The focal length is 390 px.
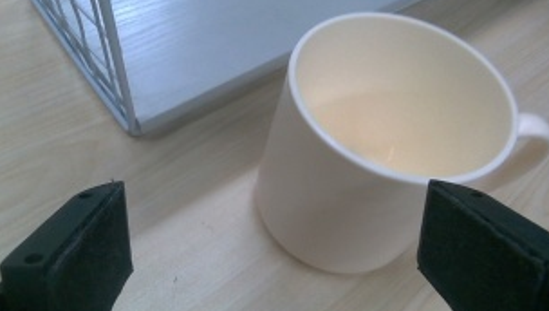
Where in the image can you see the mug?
[372, 152]

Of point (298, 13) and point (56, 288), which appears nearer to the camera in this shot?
point (56, 288)

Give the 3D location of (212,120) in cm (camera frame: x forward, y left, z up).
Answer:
(23.7, 3.8, 2.1)

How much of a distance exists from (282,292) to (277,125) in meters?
0.083

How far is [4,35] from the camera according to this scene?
24.8 cm

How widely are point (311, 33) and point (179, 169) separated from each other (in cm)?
10.5

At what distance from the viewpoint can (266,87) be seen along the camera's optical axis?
26.0 cm

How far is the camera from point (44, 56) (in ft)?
0.797

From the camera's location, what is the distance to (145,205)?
19.8 cm

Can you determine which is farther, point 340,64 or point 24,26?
point 24,26

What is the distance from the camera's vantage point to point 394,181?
12.4cm

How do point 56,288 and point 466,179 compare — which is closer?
point 56,288

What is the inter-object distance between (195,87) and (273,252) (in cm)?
10.5

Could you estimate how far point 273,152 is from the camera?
0.164 metres

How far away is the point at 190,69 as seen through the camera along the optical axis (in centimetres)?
23.7

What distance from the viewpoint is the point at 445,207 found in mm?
91

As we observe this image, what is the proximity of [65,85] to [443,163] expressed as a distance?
8.44 inches

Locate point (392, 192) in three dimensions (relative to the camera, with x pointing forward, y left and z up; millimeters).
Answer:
(129, -38, -12)
